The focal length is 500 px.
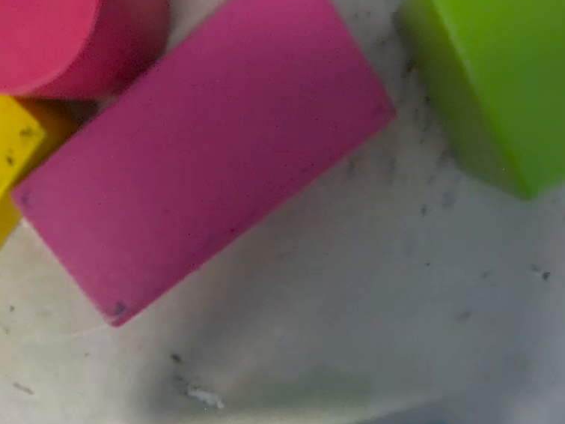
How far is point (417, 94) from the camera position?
9.3cm

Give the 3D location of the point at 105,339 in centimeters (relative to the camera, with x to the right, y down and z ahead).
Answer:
(-3.7, 2.5, 10.4)

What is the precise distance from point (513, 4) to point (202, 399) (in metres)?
0.087

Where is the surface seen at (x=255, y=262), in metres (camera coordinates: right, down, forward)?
(-0.005, 0.010, 0.100)

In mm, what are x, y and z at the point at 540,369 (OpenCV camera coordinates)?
(52, 30, 100)

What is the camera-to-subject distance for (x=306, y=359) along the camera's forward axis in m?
0.103

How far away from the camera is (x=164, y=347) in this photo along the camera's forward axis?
0.341 ft

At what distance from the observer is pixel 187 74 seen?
0.079m

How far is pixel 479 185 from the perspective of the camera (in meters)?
0.095

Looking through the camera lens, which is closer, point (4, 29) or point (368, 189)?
point (4, 29)

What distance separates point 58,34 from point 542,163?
0.210ft

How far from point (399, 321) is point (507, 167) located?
0.042m

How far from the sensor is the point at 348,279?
9.9cm

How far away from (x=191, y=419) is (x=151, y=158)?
0.056 meters

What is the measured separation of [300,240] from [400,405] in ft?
0.128

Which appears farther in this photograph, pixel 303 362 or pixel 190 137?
pixel 303 362

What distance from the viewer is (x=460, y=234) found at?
97 mm

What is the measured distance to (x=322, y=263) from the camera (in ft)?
0.325

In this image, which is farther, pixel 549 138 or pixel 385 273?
pixel 385 273

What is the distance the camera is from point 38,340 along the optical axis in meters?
0.105

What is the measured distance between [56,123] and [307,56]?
4.4cm
